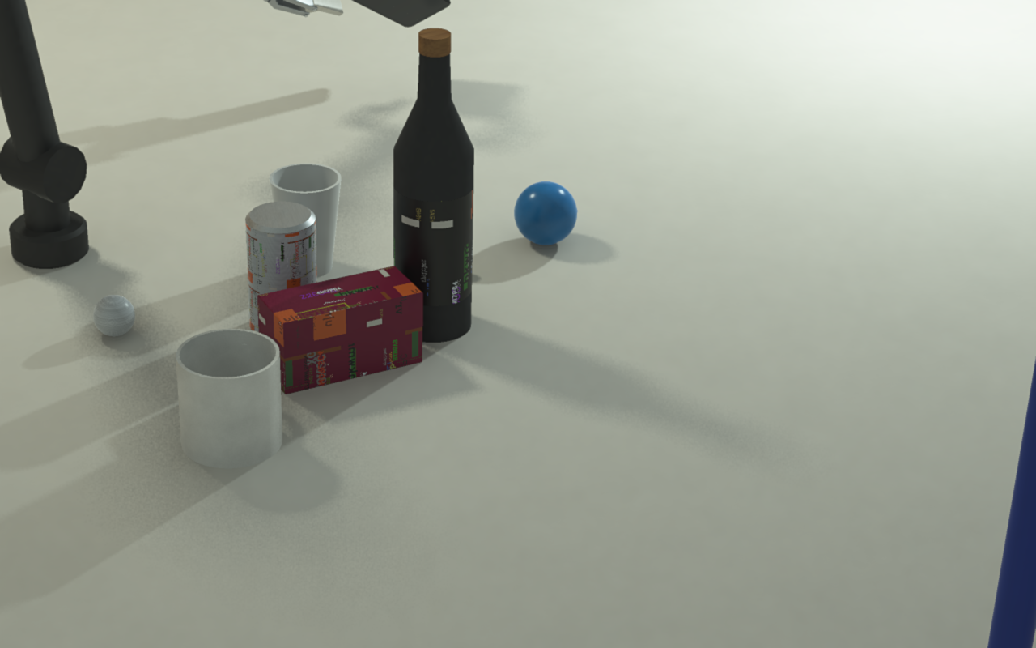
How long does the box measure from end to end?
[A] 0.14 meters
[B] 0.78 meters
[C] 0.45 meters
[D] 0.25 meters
[A] 0.14 meters
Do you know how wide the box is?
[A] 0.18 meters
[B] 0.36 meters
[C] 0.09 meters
[C] 0.09 meters
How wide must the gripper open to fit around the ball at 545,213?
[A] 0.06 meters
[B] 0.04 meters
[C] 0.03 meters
[A] 0.06 meters
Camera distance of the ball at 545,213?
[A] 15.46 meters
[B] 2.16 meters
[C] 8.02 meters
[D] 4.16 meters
[B] 2.16 meters
